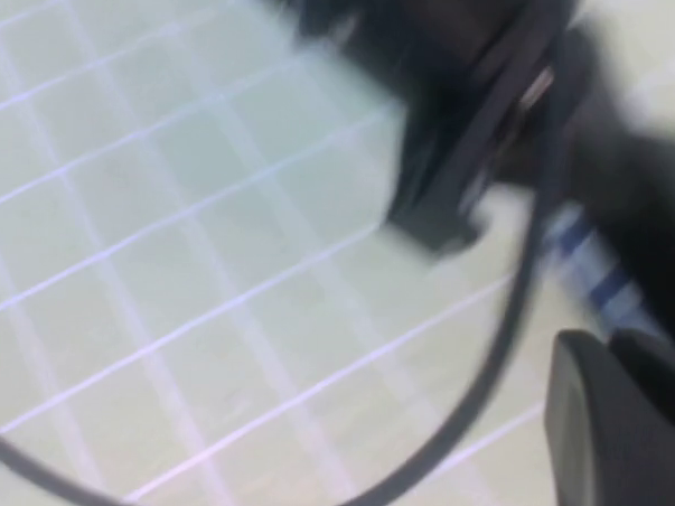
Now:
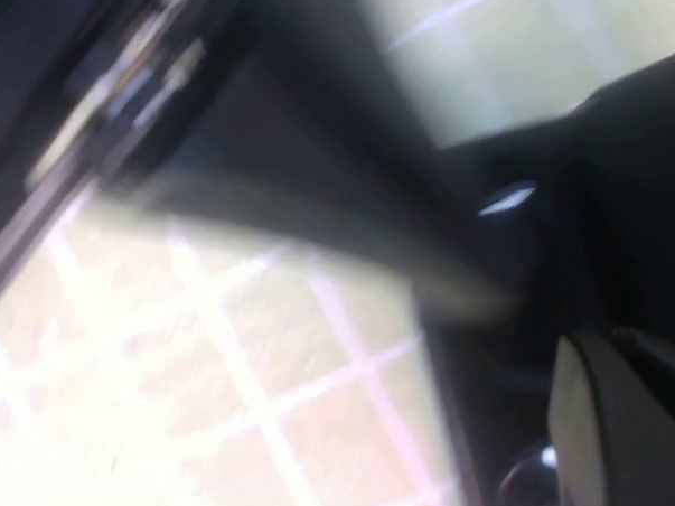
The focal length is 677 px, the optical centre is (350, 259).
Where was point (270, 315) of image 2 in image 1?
[447, 367]
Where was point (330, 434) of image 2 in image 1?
[520, 474]
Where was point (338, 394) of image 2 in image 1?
[522, 435]
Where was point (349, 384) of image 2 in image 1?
[531, 424]
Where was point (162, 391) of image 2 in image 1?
[352, 446]
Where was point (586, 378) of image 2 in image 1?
on the gripper
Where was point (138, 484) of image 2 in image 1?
out of view
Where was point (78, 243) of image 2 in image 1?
[266, 319]
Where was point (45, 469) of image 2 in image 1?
out of view
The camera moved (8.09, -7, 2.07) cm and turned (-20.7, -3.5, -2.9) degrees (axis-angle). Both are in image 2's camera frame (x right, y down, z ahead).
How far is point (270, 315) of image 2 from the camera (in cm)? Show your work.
Same point in image 1: (447, 367)
Lens distortion: small
Corrected for the turn = (447, 367) rotated by (20.7, 3.5, 2.9) degrees = (491, 125)
Shift in x = 491 - 270 = 221 px
Pixels from centre = 491 - 350 = 141 px
Depth = (focal length · move right - pixels from centre · move ahead) / shift = (677 · 8.09 - 141 · 2.07) / 221 = (5476.93 - 291.87) / 221 = 5185.06 / 221 = 23.5 cm
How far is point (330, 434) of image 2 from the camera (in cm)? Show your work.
Same point in image 1: (520, 474)
Lens distortion: small
Corrected for the turn = (520, 474) rotated by (20.7, 3.5, 2.9) degrees = (551, 233)
Shift in x = 551 - 330 = 221 px
Pixels from centre = 551 - 350 = 201 px
Depth = (focal length · move right - pixels from centre · move ahead) / shift = (677 · 8.09 - 201 · 2.07) / 221 = (5476.93 - 416.07) / 221 = 5060.86 / 221 = 22.9 cm
